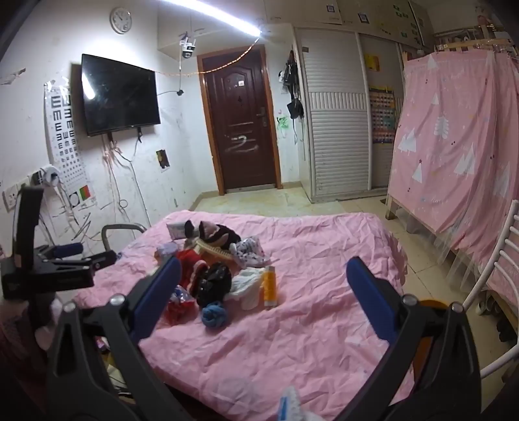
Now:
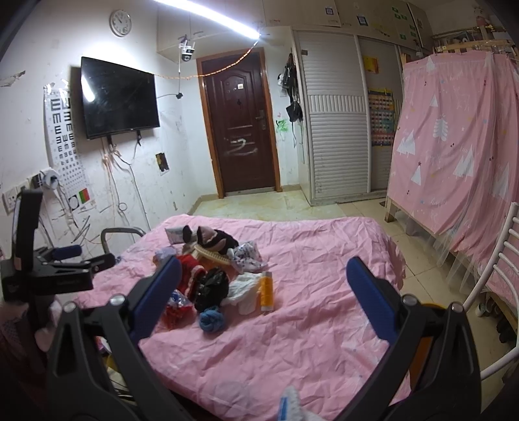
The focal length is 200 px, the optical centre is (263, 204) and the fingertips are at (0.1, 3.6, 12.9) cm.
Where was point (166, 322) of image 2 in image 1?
[168, 318]
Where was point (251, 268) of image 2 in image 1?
[254, 263]
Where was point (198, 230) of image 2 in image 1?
[200, 225]
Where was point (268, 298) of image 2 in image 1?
[271, 293]
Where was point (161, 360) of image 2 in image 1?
[162, 357]
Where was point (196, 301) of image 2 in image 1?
[198, 296]
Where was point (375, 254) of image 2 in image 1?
[377, 249]
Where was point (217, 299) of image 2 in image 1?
[220, 294]
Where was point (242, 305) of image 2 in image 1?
[245, 300]
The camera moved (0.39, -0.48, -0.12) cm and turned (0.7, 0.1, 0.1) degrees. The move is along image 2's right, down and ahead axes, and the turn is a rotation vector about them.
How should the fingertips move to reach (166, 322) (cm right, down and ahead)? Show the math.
Same point in image 1: (168, 318)
Lens distortion: too large to triangulate
Estimated depth ≈ 22.3 cm
Right of the camera ≈ -13.7 cm
Down from the camera ≈ 16.8 cm
From the fingertips = (right, down, depth) − fingertips = (-13.7, 16.8, 22.3) − (0.1, 3.6, 12.9) = (-13.8, 13.2, 9.4) cm
If I closed now, would that point be between the fingertips? no
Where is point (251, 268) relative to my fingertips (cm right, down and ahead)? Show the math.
Same point in image 1: (254, 263)
Lens distortion: small
Corrected for the turn = (254, 263) rotated by (-0.7, -0.1, -0.1) degrees = (254, 266)
Shift in x = 254 − 251 = 3 px, too small to triangulate
Estimated depth ≈ 31.0 cm
Right of the camera ≈ -1.8 cm
Down from the camera ≈ 10.5 cm
From the fingertips = (right, down, depth) − fingertips = (-1.8, 10.5, 31.0) − (0.1, 3.6, 12.9) = (-1.9, 6.9, 18.1) cm
If I closed now, would that point be between the fingertips? no
